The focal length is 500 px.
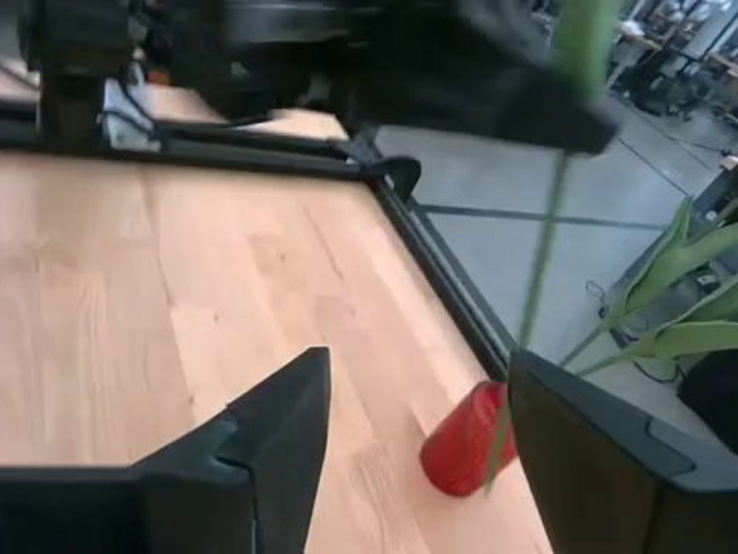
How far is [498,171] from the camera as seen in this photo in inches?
128.15

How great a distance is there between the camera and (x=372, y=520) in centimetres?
36.7

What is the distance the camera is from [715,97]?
15.319 feet

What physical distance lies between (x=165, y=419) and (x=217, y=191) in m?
0.295

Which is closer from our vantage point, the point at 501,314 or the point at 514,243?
the point at 501,314

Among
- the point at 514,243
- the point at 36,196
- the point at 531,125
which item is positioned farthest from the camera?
the point at 514,243

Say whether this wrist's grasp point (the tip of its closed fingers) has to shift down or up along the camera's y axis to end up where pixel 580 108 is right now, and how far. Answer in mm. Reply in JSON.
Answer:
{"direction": "up", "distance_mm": 71}

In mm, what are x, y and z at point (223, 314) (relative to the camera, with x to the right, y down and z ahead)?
(-131, 34, 452)

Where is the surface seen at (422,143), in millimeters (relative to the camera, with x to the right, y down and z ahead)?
(330, -823, 3076)

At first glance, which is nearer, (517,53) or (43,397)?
(517,53)

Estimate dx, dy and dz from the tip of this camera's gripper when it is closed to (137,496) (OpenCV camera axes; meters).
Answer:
(-0.028, -0.004, -0.074)

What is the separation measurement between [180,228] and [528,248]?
236.3 centimetres

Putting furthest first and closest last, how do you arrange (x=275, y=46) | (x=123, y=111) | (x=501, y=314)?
(x=501, y=314) > (x=123, y=111) > (x=275, y=46)

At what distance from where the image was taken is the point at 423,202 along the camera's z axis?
255.0cm

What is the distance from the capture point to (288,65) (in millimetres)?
151

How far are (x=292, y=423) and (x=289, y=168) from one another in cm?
60.8

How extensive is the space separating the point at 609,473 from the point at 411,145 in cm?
304.8

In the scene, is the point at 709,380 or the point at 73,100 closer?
the point at 73,100

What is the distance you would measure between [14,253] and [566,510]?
18.57 inches

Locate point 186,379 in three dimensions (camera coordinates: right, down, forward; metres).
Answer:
(-0.143, 0.080, 0.392)

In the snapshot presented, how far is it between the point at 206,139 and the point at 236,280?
0.738ft

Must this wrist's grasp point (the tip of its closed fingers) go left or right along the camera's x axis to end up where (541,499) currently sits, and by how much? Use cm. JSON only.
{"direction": "right", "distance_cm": 1.9}

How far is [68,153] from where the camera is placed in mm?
517

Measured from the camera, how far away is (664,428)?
0.069m

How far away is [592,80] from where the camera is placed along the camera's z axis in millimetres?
150

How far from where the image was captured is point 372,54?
6.17 inches

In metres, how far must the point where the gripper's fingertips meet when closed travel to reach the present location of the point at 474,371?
0.436
